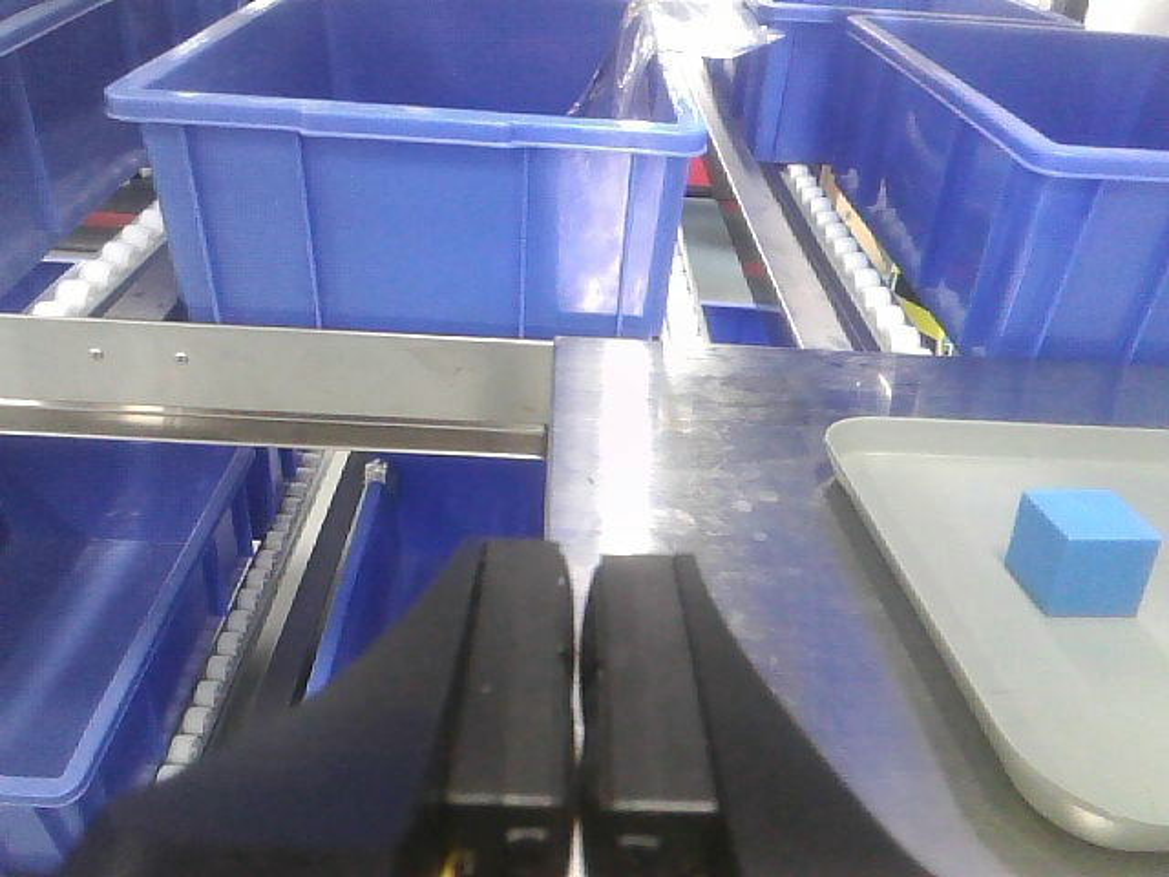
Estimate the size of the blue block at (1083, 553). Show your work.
Real span: about 4.8 cm
Edges: (1083, 490), (1083, 616)
Span in pixels = 616 - 490 = 126 px
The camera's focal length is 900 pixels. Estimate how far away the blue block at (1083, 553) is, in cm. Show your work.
Distance = focal length * real span / span in pixels = 900 * 4.8 / 126 = 34.3 cm
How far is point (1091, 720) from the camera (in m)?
0.292
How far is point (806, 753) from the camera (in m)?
0.079
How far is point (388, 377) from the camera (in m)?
0.600
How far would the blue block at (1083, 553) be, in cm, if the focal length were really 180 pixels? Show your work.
Distance = focal length * real span / span in pixels = 180 * 4.8 / 126 = 6.9 cm
